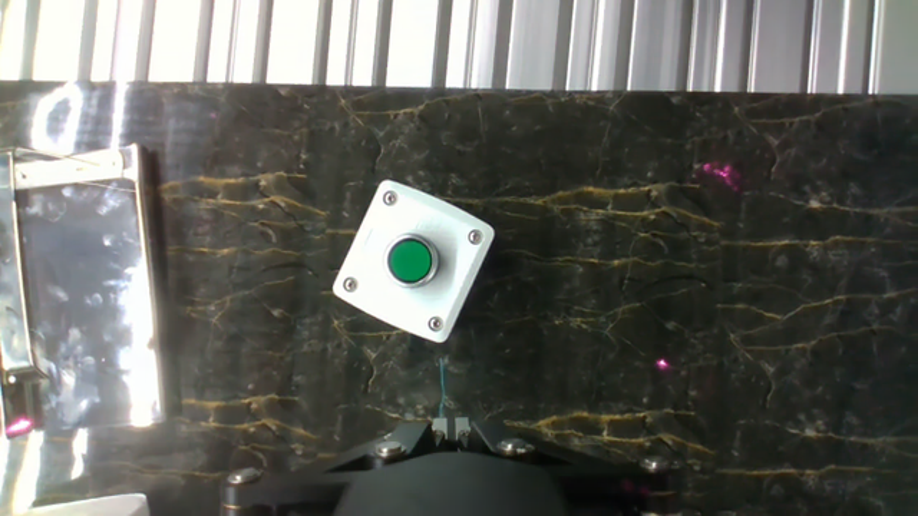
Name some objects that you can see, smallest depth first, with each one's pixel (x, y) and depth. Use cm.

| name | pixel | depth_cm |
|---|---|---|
| white plastic object | [431, 311] | 35.2 |
| silver metal frame | [795, 46] | 42.3 |

